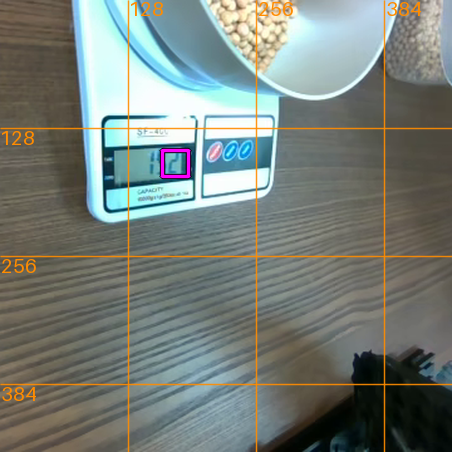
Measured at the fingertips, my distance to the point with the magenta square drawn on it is 178 mm.
